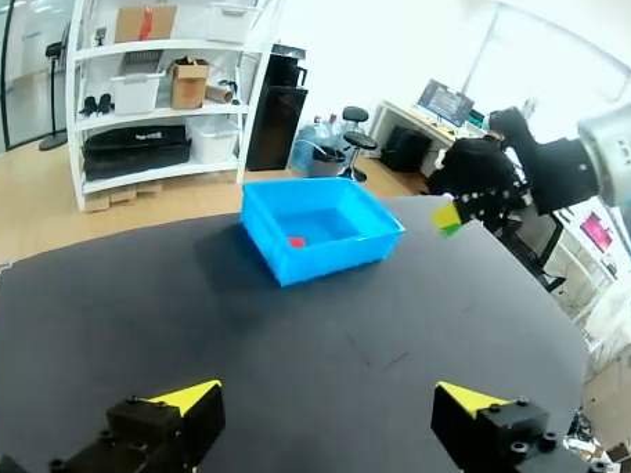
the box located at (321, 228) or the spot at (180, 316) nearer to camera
spot at (180, 316)
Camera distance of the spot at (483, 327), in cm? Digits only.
44.7
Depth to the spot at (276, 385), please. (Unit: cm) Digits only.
28.2
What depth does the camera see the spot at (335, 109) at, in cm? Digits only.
250.0
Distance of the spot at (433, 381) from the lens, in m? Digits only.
0.333
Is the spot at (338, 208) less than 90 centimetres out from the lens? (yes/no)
yes
